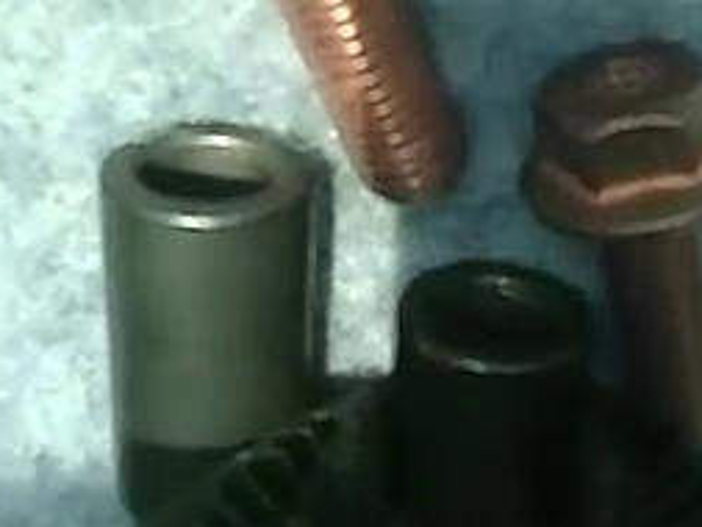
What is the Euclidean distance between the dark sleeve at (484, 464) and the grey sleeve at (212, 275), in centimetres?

3 cm

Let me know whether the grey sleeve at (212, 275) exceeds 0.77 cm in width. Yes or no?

yes

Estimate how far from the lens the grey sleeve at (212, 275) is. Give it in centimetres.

10 cm

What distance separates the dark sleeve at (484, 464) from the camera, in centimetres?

11 cm

